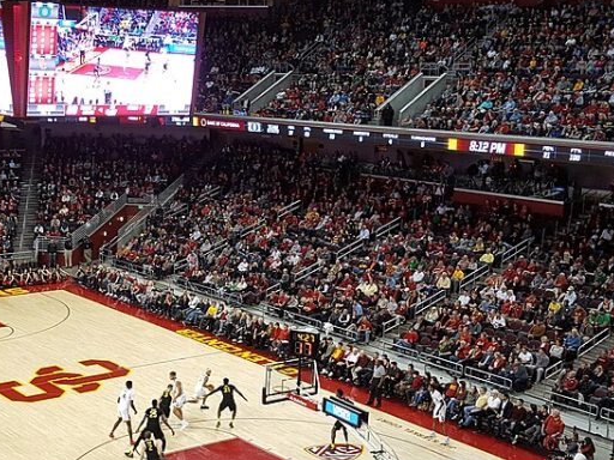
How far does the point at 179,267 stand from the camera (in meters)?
35.5

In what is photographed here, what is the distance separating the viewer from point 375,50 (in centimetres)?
3964

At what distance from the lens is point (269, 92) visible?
41.2 m

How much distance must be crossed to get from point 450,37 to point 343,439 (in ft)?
66.6

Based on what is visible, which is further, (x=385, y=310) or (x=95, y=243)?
(x=95, y=243)

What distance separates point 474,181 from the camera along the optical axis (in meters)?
34.5

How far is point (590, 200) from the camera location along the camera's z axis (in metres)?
31.9

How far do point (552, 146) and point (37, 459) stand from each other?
17.0 m

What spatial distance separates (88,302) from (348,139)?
10.5 m

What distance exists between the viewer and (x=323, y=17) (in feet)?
143

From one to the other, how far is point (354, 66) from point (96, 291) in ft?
43.5

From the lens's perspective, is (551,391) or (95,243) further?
(95,243)

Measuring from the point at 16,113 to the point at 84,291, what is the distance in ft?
24.6

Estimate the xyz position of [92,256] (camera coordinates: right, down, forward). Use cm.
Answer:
(-835, 105, 3904)

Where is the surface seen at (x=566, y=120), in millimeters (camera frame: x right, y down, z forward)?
(7327, -3130, 30404)

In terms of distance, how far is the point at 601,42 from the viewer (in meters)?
33.5

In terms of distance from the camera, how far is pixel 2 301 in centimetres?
3328

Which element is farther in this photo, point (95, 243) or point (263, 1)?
point (263, 1)

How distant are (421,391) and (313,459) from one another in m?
4.29

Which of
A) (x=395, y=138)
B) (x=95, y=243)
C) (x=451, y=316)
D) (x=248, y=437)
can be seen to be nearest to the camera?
(x=248, y=437)

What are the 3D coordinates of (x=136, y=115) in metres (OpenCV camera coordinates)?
(-5.84, -3.92, 34.43)

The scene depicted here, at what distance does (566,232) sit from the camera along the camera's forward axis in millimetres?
30471

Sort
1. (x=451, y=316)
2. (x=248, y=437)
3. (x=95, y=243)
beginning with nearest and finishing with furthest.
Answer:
(x=248, y=437) → (x=451, y=316) → (x=95, y=243)
